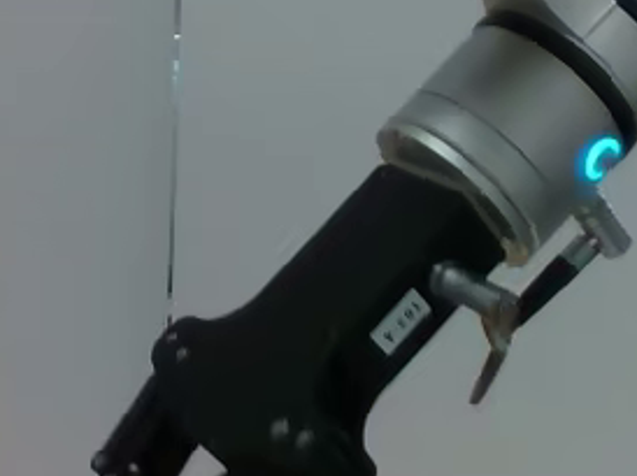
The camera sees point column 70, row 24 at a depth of 81.9cm.
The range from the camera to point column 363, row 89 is 89.5cm.
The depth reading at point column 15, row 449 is 78.0cm.
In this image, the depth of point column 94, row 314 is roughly 85.3cm.
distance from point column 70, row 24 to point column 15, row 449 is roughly 24.5cm
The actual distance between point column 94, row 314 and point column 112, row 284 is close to 2.8cm.
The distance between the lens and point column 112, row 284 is 87.3cm.
